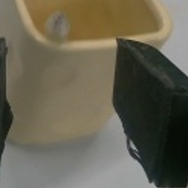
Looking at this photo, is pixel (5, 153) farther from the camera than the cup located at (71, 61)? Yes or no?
yes
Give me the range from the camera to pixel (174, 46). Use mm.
348
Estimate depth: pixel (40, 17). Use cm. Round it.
22
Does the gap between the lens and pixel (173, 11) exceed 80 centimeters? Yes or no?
no
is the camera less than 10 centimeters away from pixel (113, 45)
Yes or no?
no
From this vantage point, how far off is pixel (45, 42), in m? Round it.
0.15
